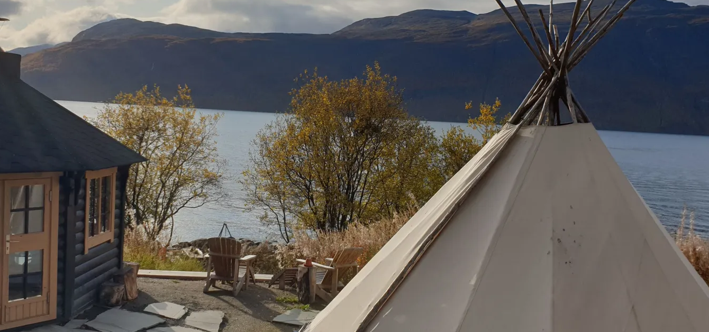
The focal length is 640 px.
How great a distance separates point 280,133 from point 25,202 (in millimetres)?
16850

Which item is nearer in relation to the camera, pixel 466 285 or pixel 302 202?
pixel 466 285

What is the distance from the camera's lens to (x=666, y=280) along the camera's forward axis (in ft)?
19.6

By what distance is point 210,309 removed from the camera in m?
8.98

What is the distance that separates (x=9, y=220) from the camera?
705 cm

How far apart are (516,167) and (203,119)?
21.8 meters

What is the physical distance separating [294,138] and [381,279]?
631 inches

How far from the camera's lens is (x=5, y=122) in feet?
24.7

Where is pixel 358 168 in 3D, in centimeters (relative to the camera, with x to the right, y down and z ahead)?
(12, 9, 2306)

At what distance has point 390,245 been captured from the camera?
738 centimetres

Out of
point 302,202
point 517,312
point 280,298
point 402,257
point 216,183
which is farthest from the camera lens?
point 216,183

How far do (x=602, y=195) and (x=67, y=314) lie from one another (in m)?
6.32

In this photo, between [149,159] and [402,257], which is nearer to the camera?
[402,257]

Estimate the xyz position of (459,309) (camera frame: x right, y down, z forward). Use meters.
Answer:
(0.94, 1.29, 5.85)

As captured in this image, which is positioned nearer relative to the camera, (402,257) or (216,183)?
(402,257)

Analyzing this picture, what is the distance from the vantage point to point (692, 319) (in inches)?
233

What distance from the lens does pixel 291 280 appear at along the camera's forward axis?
10.5m

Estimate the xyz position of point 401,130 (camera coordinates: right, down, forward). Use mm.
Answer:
(1608, -1239, 22668)

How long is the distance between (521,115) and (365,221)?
1615 cm

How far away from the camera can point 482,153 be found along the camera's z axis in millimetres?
6871

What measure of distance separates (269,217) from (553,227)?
3186 cm

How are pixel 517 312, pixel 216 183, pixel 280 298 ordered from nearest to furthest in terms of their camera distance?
pixel 517 312, pixel 280 298, pixel 216 183

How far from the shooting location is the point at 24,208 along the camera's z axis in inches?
288
